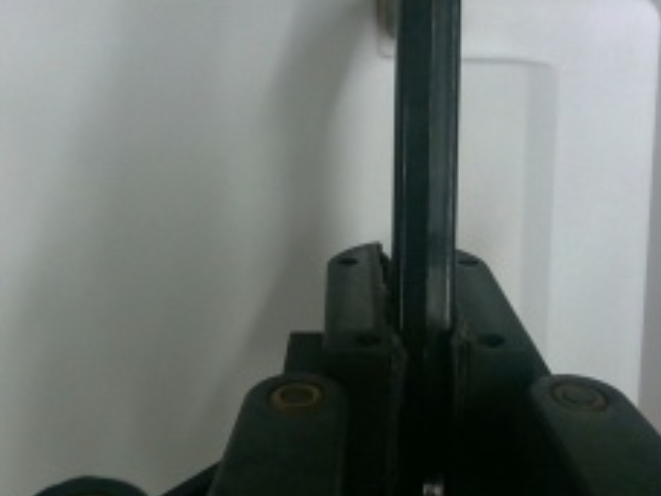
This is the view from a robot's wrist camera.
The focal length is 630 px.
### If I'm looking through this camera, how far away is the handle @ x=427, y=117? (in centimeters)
8.3 cm from the camera.

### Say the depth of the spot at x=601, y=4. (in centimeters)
It's 17.2 cm away.

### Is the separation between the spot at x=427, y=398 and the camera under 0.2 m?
Yes

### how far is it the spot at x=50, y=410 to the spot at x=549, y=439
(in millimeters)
I get 154 mm.

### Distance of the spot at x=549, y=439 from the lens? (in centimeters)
It's roughly 6.5 cm from the lens.

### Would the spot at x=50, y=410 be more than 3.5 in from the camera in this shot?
Yes

